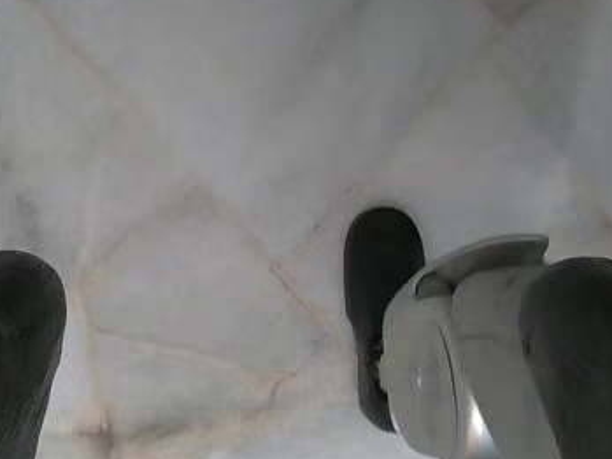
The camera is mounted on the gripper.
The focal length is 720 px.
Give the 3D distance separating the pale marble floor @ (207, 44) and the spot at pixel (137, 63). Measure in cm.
about 6.2 centimetres
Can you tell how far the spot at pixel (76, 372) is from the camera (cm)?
about 60.2 centimetres
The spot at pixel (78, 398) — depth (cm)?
about 60.2 centimetres
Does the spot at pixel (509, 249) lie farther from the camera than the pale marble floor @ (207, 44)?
no
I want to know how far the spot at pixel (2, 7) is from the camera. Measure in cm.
about 58.7 centimetres
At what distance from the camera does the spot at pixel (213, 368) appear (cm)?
about 60.7 centimetres
